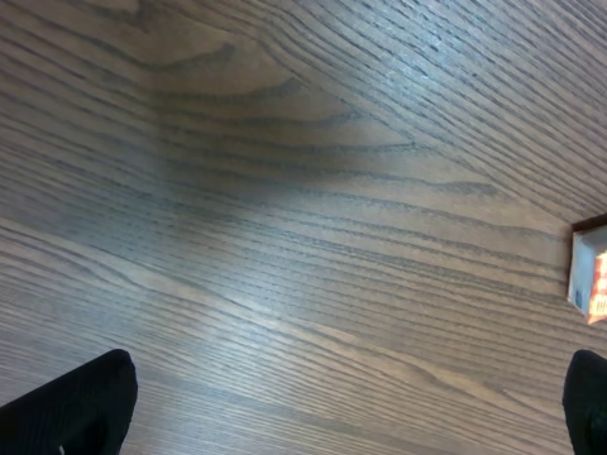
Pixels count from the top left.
Along the viewing direction, how far away is pixel [492, 407] (centimeters)? Round it.
Answer: Looks like 29 cm.
Along the viewing direction, how far away is pixel [92, 369] (centimeters)? Round it.
Answer: Looks like 9 cm.
Along the viewing direction, how far away is pixel [334, 221] (centimeters)? Round it.
Answer: Looks like 22 cm.
Along the viewing direction, how far away is pixel [18, 137] (centimeters)? Round it.
Answer: Looks like 19 cm.
Along the viewing direction, how far away is pixel [230, 191] (centimeters)? Round it.
Answer: Looks like 21 cm.
Along the viewing direction, how far away is pixel [314, 286] (centimeters)? Round it.
Answer: Looks like 23 cm.
Report the depth value at pixel [91, 95]. Measure in centimeters. Round it.
Answer: Close to 19 cm.
